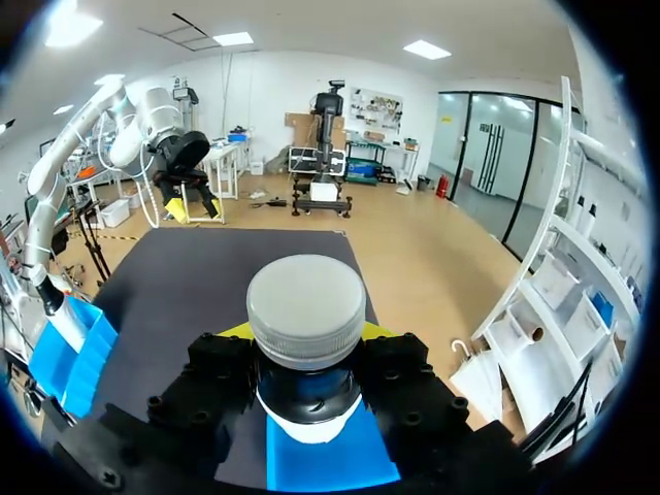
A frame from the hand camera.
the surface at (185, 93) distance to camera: 2.58 m
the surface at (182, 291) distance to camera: 0.41 m
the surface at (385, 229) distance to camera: 2.37 m
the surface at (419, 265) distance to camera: 1.85 m
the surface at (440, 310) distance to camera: 1.39 m
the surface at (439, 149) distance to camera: 3.85 m
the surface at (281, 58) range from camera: 2.89 m
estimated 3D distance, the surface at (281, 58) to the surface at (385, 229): 3.56 m
